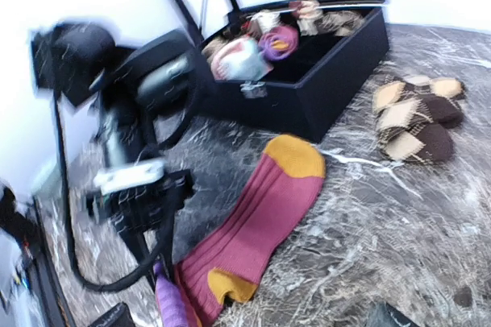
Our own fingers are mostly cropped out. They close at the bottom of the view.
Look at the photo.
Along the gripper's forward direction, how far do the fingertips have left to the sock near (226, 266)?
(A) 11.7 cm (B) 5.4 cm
A
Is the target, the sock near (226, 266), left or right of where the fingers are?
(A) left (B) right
A
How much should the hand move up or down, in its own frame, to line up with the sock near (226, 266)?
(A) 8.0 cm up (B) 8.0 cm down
B
